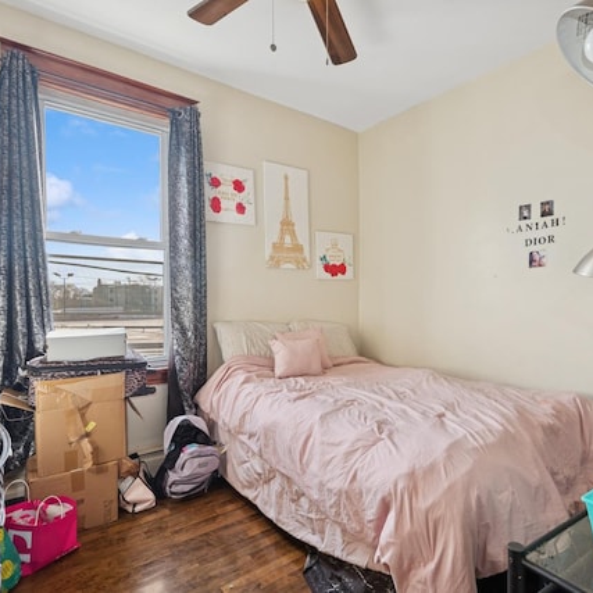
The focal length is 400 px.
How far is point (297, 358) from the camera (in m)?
2.760
